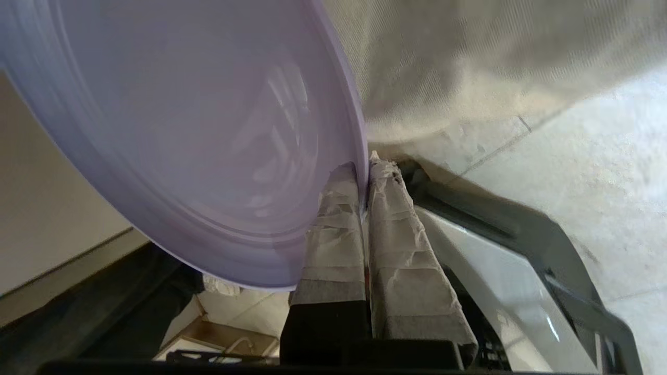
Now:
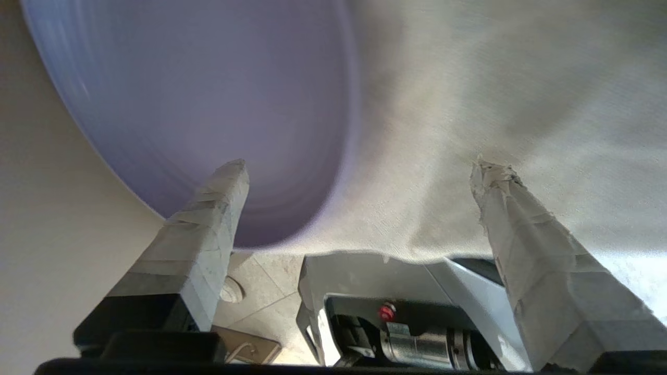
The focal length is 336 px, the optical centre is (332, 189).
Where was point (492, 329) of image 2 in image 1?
[481, 290]
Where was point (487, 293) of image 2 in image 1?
[474, 250]
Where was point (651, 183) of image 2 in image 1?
out of view
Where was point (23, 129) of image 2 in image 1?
out of view
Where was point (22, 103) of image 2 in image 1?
out of view
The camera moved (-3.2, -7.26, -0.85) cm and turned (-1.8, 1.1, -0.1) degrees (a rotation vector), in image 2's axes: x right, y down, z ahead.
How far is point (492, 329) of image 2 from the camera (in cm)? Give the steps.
Match in image 1: (481, 290)
Lens distortion: small
Corrected for the turn = (481, 290) rotated by (1.8, -1.1, 0.1) degrees = (472, 278)
Shift in y = 278 - 329 = -51 px
Pixels from centre = 278 - 189 = 89 px
Depth = (focal length · move down - pixels from centre · move ahead) / shift = (336 · (-7.26) - 89 · (-0.85)) / (-51) = (-2439.36 - (-75.65)) / (-51) = -2363.71 / (-51) = 46.3 cm
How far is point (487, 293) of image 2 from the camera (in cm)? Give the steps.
Match in image 1: (474, 250)
Lens distortion: small
Corrected for the turn = (474, 250) rotated by (1.8, -1.1, 0.1) degrees = (466, 239)
Shift in y = 239 - 293 = -54 px
Pixels from centre = 239 - 189 = 50 px
Depth = (focal length · move down - pixels from centre · move ahead) / shift = (336 · (-7.26) - 50 · (-0.85)) / (-54) = (-2439.36 - (-42.5)) / (-54) = -2396.86 / (-54) = 44.4 cm
